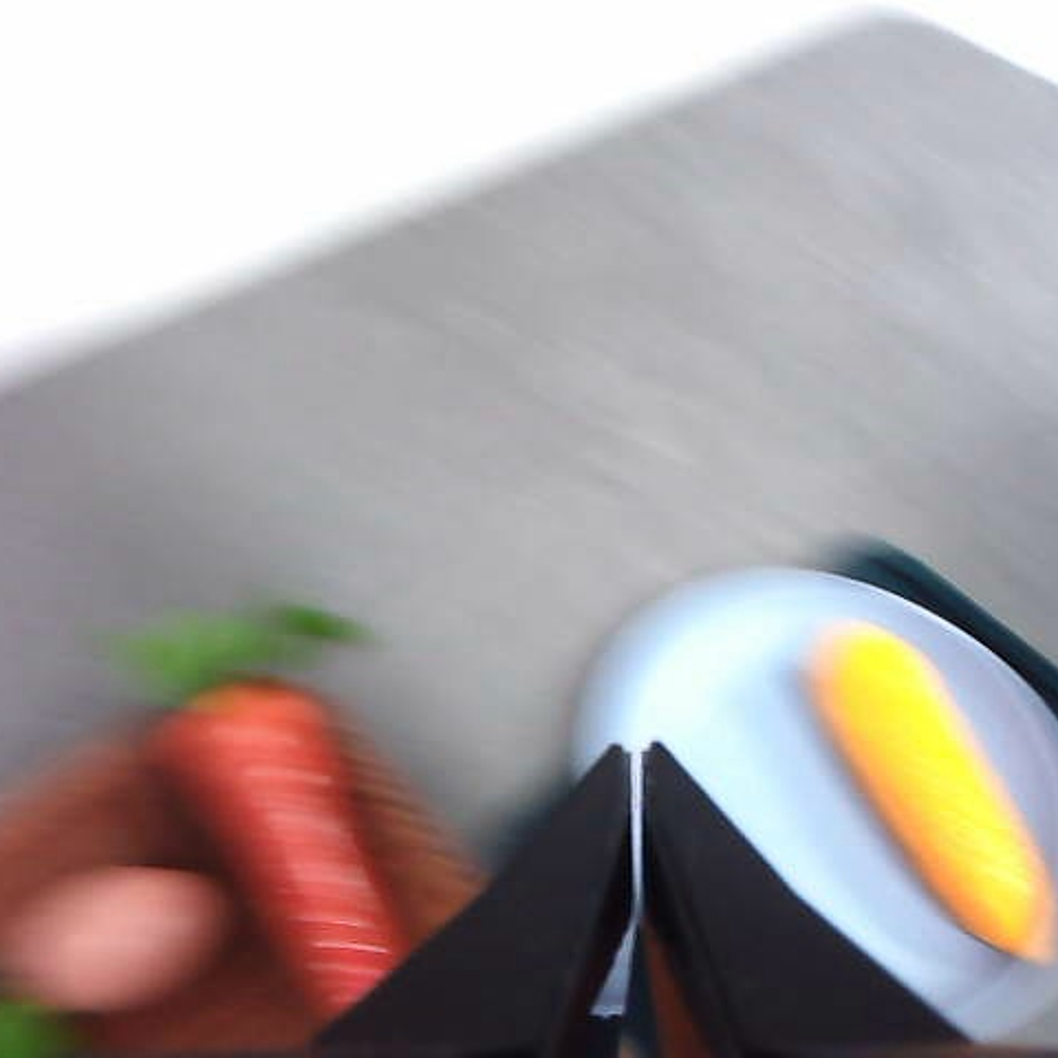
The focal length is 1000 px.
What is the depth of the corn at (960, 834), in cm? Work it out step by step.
True size ~ 16.4 cm
Edges: (839, 629), (1034, 959)
Apparent size = sqrt((1034 - 839)**2 + (959 - 629)**2) = 383 px
Depth = focal length * true size / apparent size = 1000 * 16.4 / 383 = 42.8 cm
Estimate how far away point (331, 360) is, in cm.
61.2
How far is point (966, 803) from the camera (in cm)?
41.8
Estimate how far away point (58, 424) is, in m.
0.57
